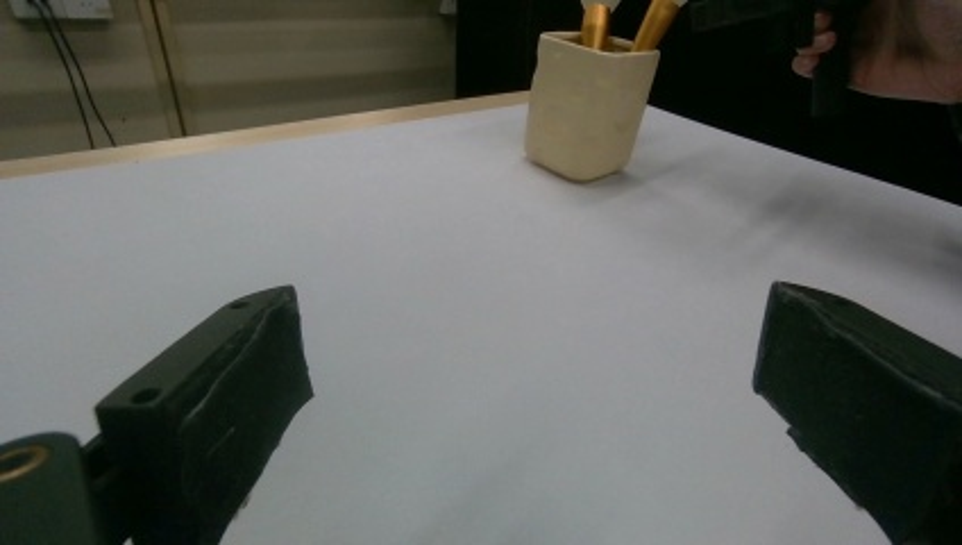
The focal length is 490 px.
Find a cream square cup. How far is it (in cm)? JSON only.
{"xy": [588, 105], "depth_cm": 39.1}
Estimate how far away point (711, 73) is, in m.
0.91
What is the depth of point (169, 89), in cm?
130.5
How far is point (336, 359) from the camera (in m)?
0.23
